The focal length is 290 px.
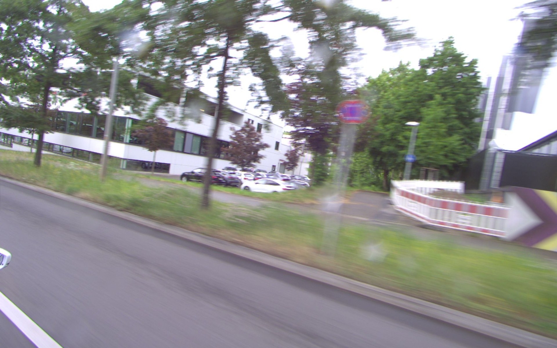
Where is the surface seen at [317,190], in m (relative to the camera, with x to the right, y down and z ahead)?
(2.19, 0.47, 16.47)

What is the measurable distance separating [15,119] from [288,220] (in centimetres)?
1349

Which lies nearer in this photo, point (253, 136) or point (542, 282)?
point (542, 282)

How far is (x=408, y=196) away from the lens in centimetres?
1133

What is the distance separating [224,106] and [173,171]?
86.6ft

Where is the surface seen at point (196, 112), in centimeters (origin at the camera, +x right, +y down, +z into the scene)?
(-299, -238, 1026)

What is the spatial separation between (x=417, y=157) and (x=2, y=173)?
21.5 m

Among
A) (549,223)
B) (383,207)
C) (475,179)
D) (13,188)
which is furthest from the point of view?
(475,179)

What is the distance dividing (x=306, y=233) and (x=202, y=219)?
2.60m

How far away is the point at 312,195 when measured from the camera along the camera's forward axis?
14.6m

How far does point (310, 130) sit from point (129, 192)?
1029 centimetres

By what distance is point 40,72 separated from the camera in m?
13.5

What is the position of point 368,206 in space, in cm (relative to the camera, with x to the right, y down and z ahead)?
(400, 110, 1292)

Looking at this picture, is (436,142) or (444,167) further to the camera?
(444,167)

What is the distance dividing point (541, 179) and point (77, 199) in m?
18.0

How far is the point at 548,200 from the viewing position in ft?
27.6

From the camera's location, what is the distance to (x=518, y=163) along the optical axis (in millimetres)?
12942

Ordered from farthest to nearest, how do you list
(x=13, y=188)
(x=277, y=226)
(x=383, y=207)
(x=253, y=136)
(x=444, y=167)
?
(x=253, y=136) → (x=444, y=167) → (x=383, y=207) → (x=13, y=188) → (x=277, y=226)

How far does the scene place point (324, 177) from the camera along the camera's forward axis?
18.3 meters

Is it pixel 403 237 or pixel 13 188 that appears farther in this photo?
pixel 13 188

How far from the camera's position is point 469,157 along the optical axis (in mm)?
19963

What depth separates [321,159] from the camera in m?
18.3

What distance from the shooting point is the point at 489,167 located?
14068 millimetres
